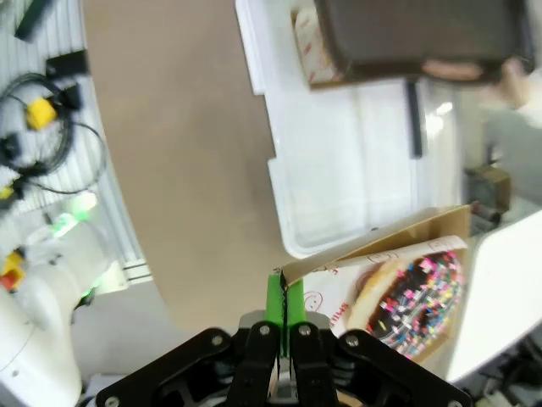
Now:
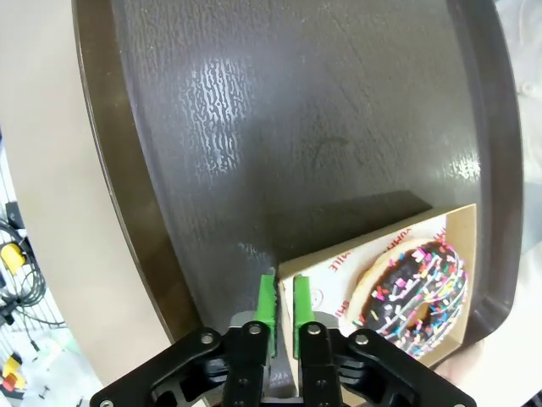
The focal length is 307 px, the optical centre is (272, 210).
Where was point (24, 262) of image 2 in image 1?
[56, 117]
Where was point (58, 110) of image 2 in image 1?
out of view
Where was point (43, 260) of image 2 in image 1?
[98, 71]
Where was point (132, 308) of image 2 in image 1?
[191, 116]
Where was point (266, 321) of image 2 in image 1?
on the gripper
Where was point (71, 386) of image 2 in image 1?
[84, 260]
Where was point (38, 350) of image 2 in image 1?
[48, 225]
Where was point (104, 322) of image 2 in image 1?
[154, 138]
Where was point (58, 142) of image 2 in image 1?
out of view
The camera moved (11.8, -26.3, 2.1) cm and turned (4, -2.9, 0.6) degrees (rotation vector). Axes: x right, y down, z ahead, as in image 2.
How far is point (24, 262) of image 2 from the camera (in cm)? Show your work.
Match in image 1: (56, 117)
Lens distortion: too large to triangulate
Depth by eye ≈ 50.7 cm
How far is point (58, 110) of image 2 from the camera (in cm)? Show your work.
Match in image 1: out of view, so can't triangulate
Depth by eye ≈ 34.5 cm
